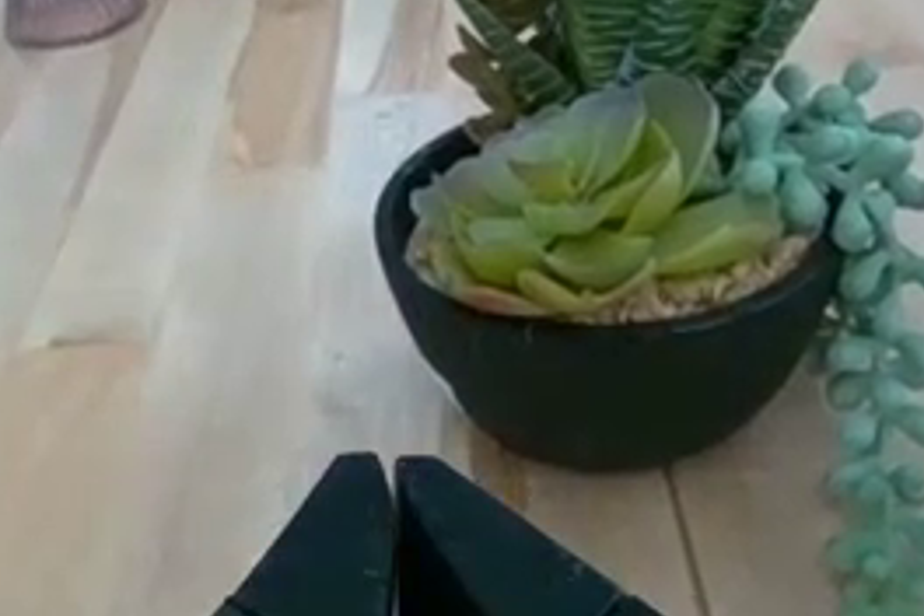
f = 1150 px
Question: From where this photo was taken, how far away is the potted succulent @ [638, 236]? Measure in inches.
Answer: approximately 9 inches

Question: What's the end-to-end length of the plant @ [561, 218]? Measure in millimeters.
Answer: approximately 60 millimeters

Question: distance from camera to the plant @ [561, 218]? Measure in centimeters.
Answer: approximately 22 centimeters

